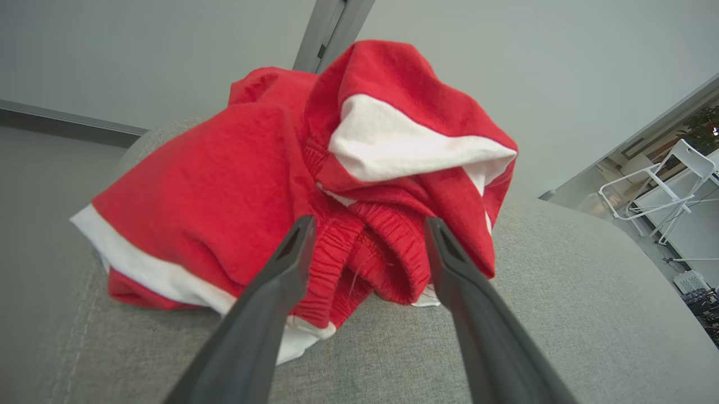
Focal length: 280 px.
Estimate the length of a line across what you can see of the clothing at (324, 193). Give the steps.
Actual size ≈ 18.5 cm
Endpoints: (109, 277), (498, 127)
Apparent size = √((498 - 109)² + (277 - 127)²) = 417 px
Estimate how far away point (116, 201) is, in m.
0.12
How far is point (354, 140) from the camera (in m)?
0.11
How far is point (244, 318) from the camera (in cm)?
6.5
